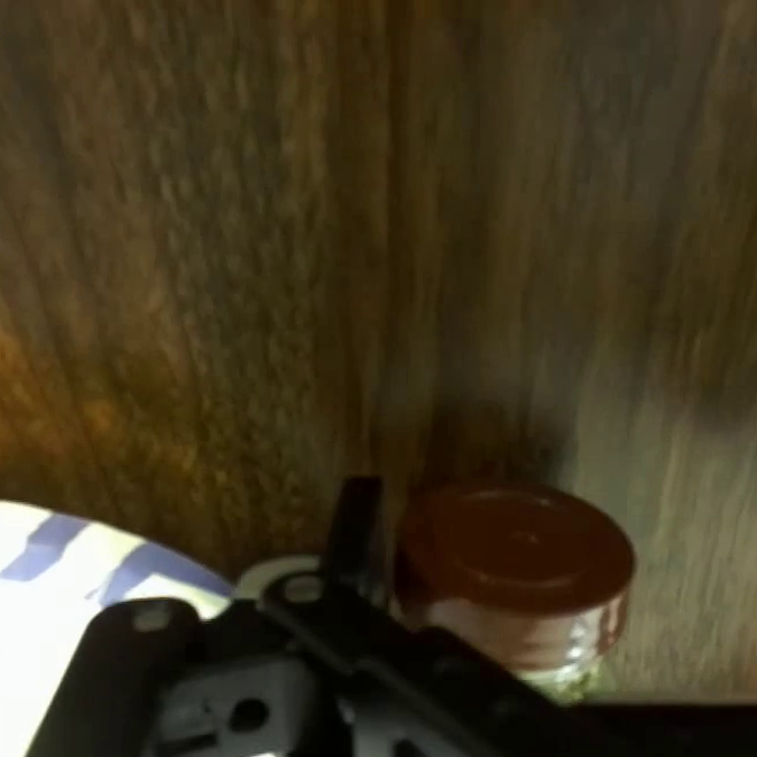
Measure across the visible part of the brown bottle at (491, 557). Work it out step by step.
Actual size ≈ 4.4 cm
Edge pixels: (406, 511), (622, 628)
Apparent size = √((622 - 406)² + (628 - 511)²) = 246 px
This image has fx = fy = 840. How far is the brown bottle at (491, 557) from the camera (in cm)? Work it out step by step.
Distance = focal length · actual size / apparent size = 840 · 4.4 / 246 = 15.0 cm
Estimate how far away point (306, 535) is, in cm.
17.6
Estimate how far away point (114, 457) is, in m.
0.16
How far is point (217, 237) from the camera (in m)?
0.15
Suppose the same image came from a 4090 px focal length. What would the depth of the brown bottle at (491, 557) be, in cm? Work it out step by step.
Distance = focal length · actual size / apparent size = 4090 · 4.4 / 246 = 73.2 cm
